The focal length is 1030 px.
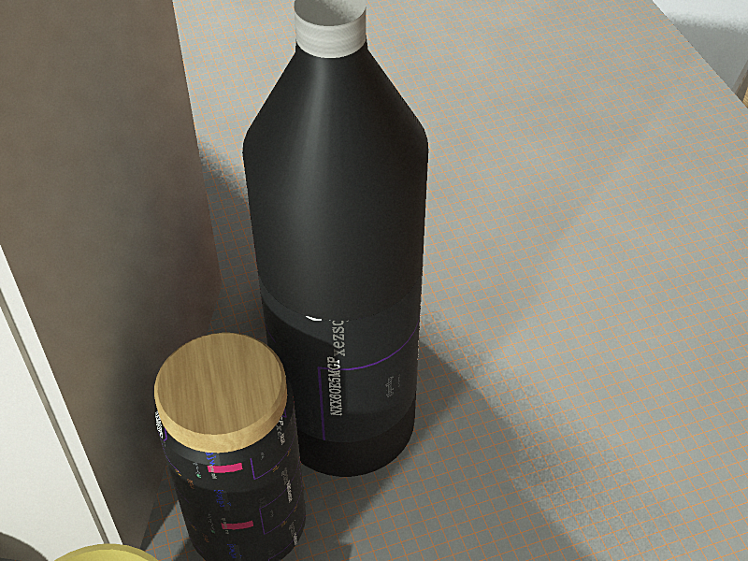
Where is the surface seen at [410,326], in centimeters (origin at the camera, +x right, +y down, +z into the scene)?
(2.0, 2.5, 55.9)

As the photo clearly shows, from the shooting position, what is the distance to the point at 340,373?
0.554m

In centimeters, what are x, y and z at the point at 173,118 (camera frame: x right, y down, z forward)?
(-11.3, -9.1, 58.3)

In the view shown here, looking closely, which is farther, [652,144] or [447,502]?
[652,144]

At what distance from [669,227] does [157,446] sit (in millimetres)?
408

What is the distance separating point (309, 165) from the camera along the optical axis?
45.4 centimetres

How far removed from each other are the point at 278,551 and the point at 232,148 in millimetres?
363

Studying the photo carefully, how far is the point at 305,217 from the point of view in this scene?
0.466 m

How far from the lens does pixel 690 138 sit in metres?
0.839

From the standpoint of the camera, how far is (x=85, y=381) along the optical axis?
1.607 feet

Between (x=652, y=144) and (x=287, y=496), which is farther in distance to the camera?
(x=652, y=144)

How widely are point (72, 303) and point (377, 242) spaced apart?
0.141 meters

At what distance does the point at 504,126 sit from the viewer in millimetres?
849

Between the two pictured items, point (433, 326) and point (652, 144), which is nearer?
point (433, 326)

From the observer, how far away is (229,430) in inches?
19.27

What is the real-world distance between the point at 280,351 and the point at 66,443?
0.125 meters

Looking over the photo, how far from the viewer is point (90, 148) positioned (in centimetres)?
46.5
